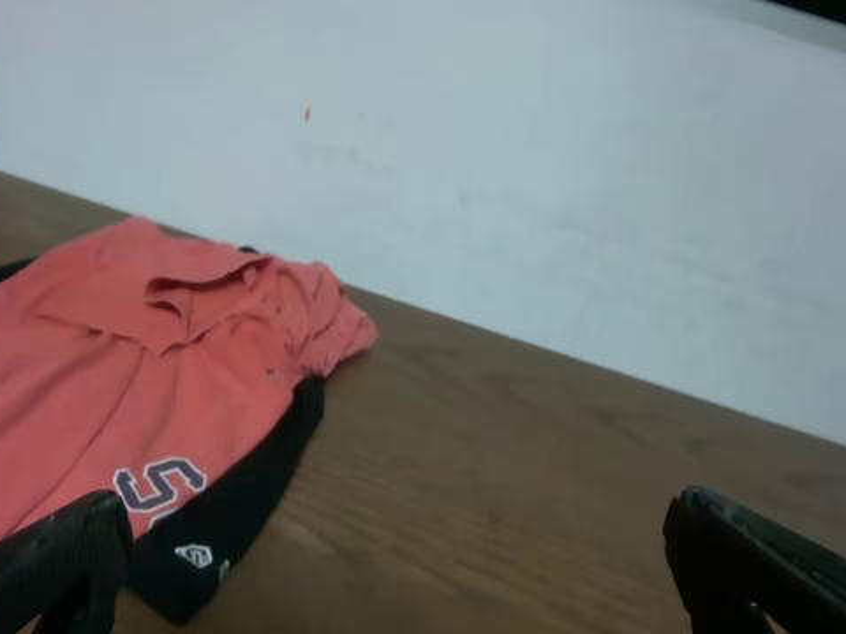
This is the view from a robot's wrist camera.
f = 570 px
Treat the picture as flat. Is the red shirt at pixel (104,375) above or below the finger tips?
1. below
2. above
2. above
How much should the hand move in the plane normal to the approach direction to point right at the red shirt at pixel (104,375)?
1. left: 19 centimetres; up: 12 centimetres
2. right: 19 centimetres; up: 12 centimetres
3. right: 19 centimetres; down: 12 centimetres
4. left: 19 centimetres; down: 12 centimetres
4. left: 19 centimetres; down: 12 centimetres
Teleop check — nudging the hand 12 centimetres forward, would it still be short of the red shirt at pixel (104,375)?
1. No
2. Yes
2. Yes
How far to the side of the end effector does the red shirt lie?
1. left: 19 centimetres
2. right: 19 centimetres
1. left: 19 centimetres
